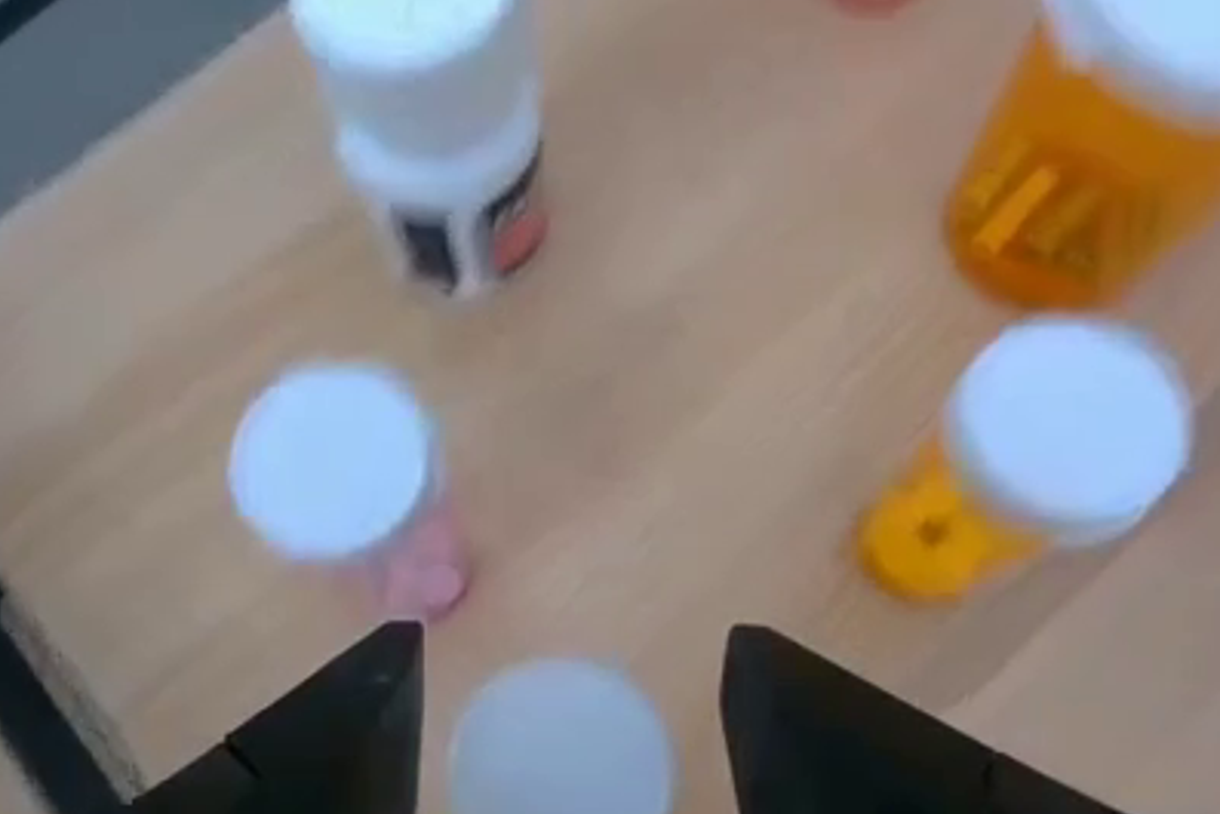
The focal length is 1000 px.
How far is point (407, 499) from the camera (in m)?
0.130
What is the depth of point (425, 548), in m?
0.154
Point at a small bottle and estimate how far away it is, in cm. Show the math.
Location: (1052, 462)
Opposite edges: (948, 399), (1104, 542)
Apparent size = √((1104 − 948)² + (542 − 399)²) = 212 px
Physical size ≈ 2.5 cm
Distance = focal length × physical size / apparent size = 1000 × 2.5 / 212 = 11.8 cm
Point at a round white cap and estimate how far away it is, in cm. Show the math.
Location: (336, 431)
Opposite edges: (232, 462), (434, 462)
Apparent size = 434 − 232 = 202 px
Physical size ≈ 2.7 cm
Distance = focal length × physical size / apparent size = 1000 × 2.7 / 202 = 13.4 cm
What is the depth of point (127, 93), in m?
1.330
